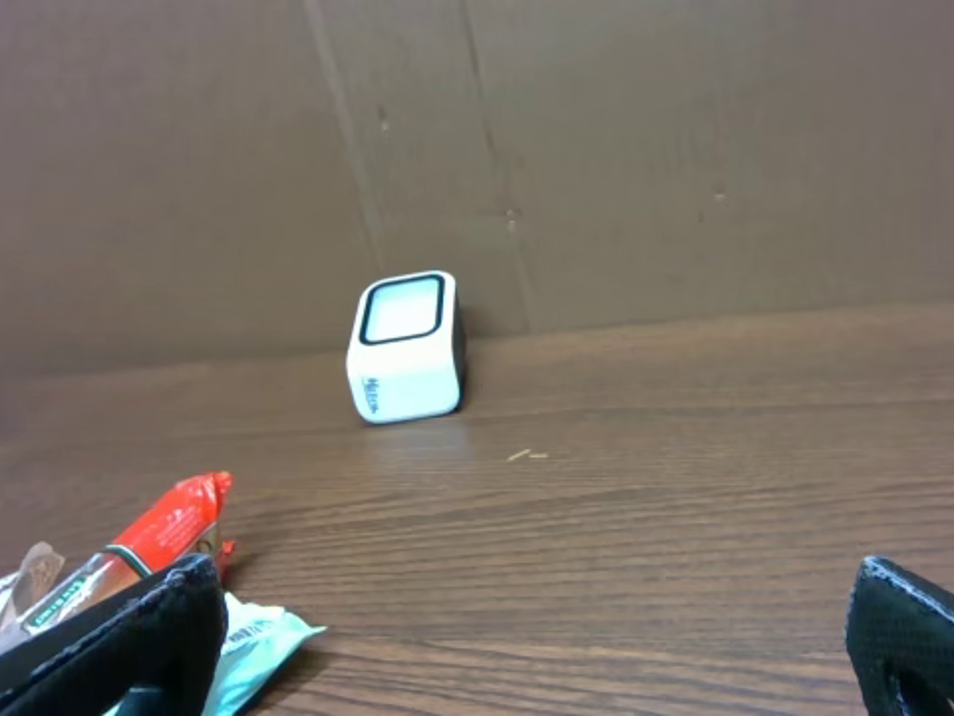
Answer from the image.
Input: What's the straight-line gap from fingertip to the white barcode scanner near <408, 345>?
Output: Distance is 443mm.
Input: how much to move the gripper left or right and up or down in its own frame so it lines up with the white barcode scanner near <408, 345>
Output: Move the gripper 104mm to the left and 139mm down.
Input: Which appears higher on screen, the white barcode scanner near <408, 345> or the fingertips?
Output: The white barcode scanner near <408, 345> is higher in the image.
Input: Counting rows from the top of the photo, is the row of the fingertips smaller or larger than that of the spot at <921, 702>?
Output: The row number is smaller for the fingertips.
